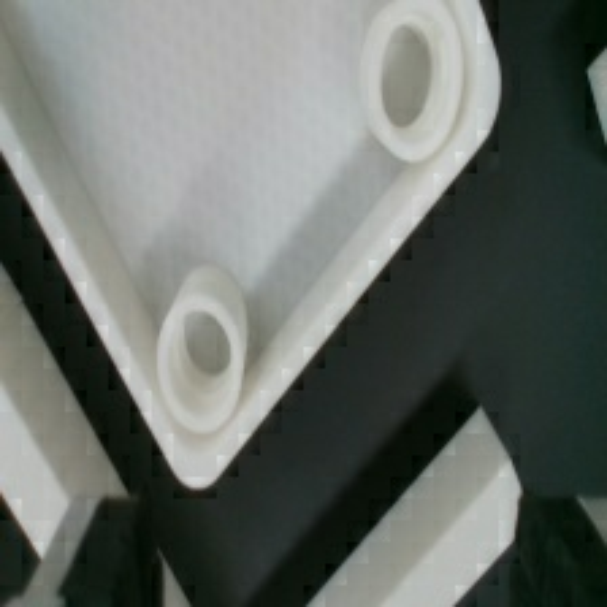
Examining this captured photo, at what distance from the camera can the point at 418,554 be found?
187mm

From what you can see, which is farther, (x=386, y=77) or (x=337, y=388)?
(x=337, y=388)

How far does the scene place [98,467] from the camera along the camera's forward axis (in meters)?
0.184

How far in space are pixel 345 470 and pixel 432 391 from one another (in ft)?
0.154

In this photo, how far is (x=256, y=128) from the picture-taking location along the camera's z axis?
181 millimetres

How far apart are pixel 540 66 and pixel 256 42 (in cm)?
12.1

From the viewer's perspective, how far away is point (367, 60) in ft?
0.510

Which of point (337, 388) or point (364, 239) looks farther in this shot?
point (337, 388)

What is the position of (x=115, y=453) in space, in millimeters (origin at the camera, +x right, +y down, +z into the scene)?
(-91, 41, 202)

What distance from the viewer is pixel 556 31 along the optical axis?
0.182 m

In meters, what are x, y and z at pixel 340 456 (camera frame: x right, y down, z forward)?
(0.016, 0.043, 0.209)

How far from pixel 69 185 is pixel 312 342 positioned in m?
0.104

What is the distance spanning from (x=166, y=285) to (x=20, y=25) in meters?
0.080

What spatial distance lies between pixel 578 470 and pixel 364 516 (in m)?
0.109

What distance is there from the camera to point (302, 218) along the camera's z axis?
18.8cm

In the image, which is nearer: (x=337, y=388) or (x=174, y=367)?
(x=174, y=367)

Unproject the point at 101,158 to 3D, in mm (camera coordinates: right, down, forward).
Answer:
(-86, -33, 180)

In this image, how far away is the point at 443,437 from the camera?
21.0 cm

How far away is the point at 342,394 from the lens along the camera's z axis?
0.204 meters

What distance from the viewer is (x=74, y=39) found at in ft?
0.564

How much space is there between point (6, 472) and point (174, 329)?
7.5cm
